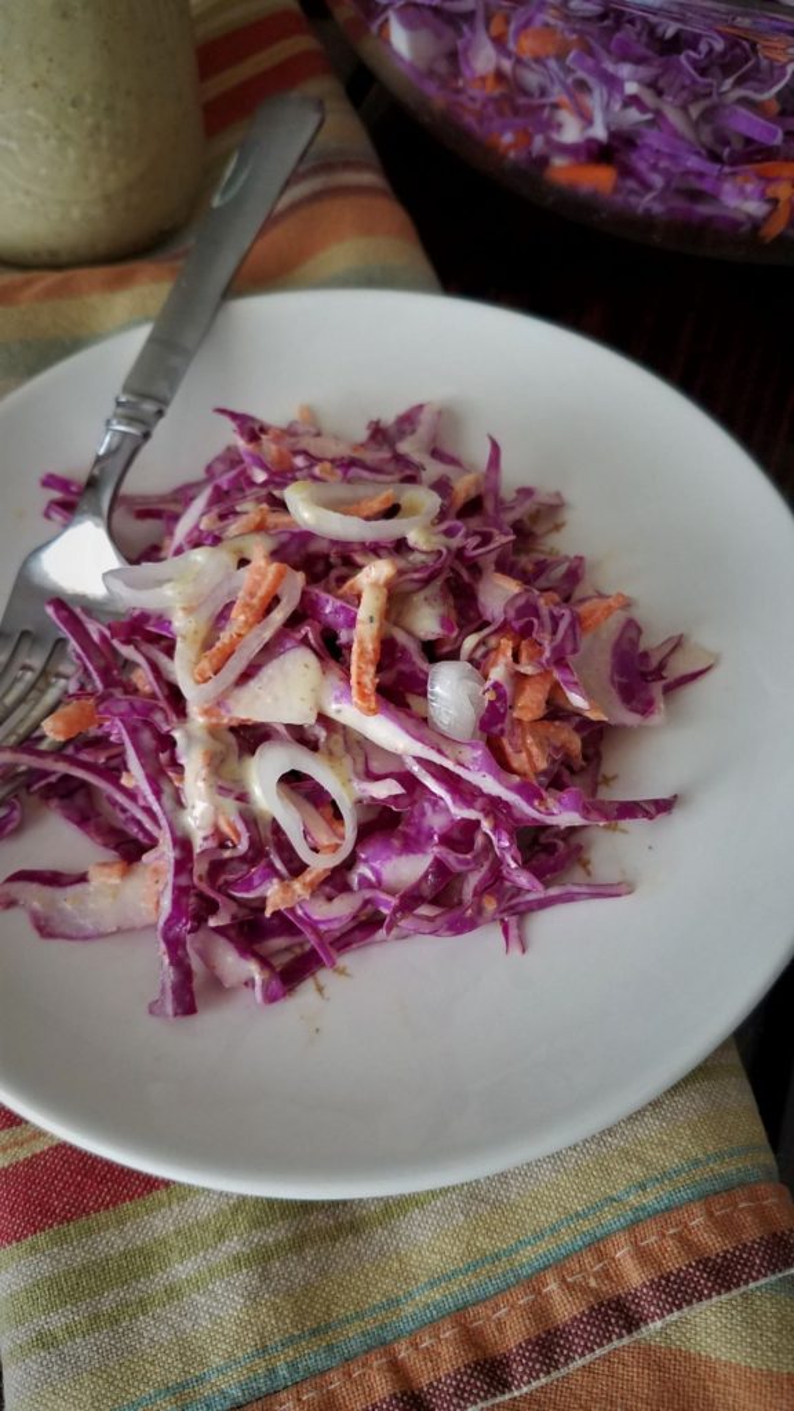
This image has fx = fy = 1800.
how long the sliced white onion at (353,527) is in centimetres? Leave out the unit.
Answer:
3.3
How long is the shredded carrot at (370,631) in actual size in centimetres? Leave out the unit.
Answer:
3.2
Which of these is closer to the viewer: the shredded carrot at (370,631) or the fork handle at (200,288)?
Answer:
shredded carrot
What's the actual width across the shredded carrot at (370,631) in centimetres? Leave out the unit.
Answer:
0.6
